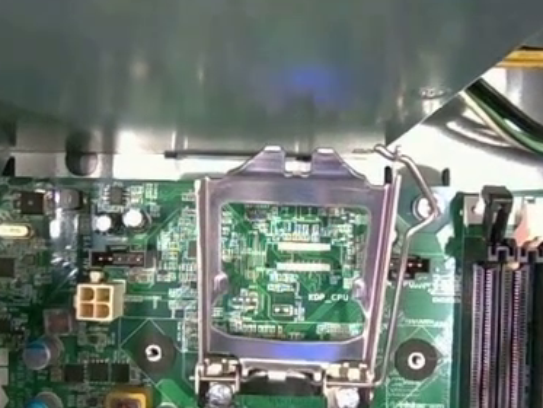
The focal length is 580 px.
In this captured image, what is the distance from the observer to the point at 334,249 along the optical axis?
0.165 meters

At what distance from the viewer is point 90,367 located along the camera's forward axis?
0.526 ft

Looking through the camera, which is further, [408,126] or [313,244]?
[313,244]

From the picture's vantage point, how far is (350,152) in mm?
167

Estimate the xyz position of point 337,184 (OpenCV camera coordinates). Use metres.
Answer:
(0.015, -0.004, 0.136)

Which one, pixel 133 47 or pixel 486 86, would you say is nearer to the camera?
pixel 133 47

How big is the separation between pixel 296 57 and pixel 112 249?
0.098 meters

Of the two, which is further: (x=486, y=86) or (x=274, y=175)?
(x=486, y=86)

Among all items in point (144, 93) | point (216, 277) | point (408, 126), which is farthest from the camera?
point (216, 277)

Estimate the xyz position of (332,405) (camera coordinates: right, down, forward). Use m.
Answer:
(0.017, 0.057, 0.160)

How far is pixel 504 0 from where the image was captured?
0.064 metres

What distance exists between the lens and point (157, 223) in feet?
0.539

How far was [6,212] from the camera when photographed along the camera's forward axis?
163 mm

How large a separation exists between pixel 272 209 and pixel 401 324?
49mm

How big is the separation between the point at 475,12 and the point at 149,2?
1.43 inches

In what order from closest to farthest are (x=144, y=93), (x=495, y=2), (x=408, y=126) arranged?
(x=495, y=2)
(x=144, y=93)
(x=408, y=126)

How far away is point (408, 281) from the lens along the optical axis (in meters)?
0.166

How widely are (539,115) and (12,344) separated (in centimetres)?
17.0

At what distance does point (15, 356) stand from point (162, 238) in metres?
0.055

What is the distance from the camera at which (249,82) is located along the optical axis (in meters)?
0.097

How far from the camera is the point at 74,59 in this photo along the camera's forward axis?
0.282 feet

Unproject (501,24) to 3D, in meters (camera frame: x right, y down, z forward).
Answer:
(0.027, -0.021, 0.070)

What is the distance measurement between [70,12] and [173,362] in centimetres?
11.5
